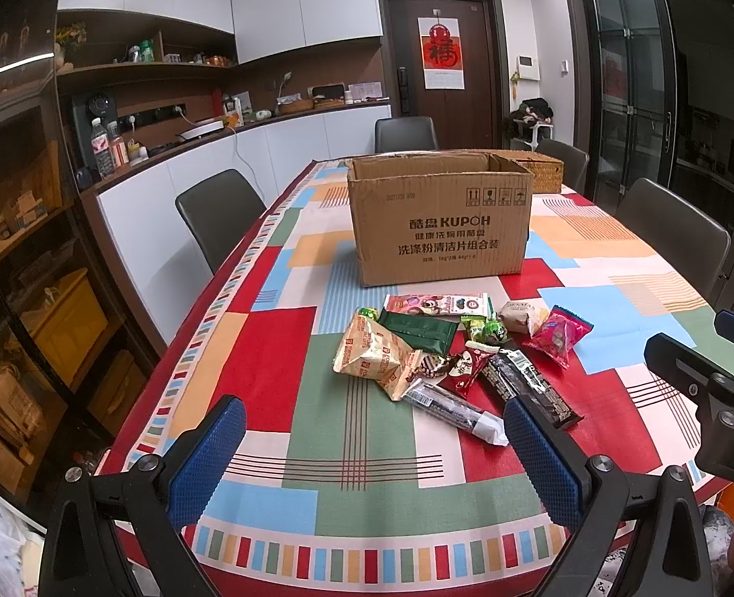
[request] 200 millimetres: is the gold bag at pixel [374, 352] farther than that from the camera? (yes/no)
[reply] yes
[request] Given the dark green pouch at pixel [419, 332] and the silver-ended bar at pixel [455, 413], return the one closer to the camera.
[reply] the silver-ended bar
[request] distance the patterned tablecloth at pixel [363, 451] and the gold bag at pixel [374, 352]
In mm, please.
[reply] about 88 millimetres
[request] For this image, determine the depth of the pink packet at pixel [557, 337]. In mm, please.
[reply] about 277 millimetres
